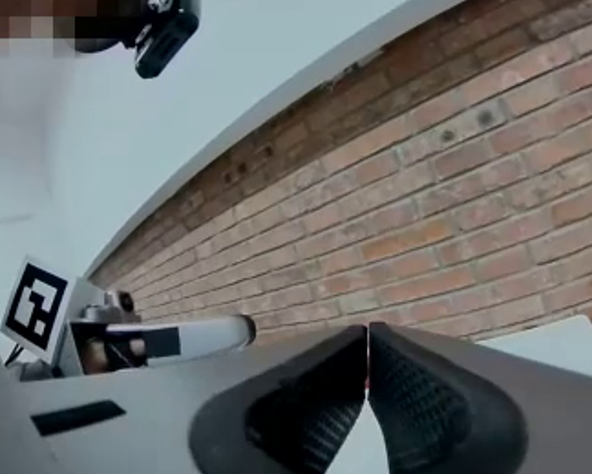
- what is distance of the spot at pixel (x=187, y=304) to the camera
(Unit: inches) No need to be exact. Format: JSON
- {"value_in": 51}
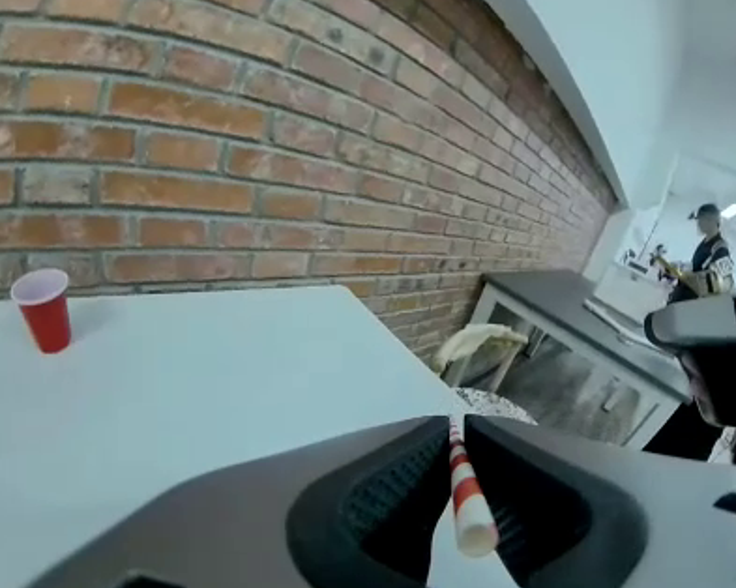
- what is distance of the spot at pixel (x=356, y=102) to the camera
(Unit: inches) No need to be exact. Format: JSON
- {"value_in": 19}
